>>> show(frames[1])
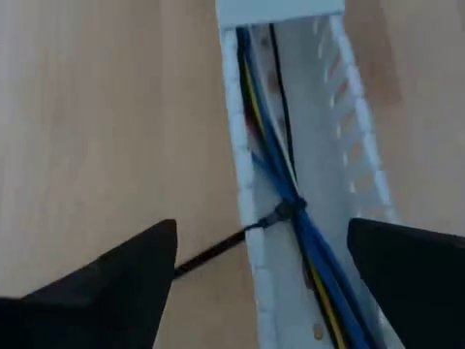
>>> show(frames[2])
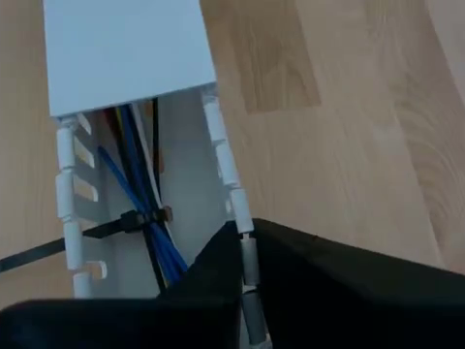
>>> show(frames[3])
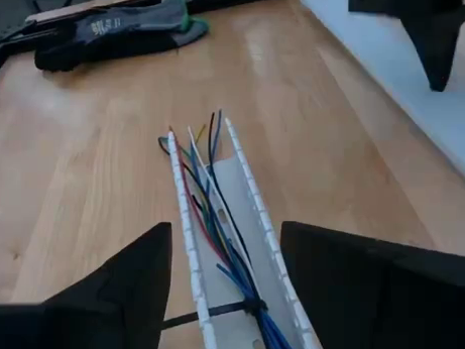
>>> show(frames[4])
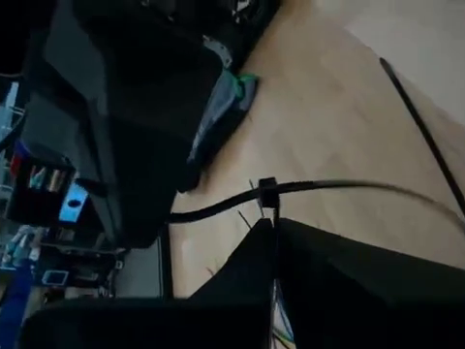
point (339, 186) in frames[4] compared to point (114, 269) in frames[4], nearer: point (339, 186) in frames[4]
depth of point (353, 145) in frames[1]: 6.1 inches
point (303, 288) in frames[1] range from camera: 5.5 inches
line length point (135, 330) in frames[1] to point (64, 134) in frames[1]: 5.2 inches
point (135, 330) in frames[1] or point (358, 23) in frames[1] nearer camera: point (135, 330) in frames[1]
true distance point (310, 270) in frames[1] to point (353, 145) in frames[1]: 2.6 inches
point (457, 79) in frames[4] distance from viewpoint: 8.6 inches
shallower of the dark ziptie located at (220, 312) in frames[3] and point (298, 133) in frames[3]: the dark ziptie located at (220, 312) in frames[3]
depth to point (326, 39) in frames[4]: 14.4 inches
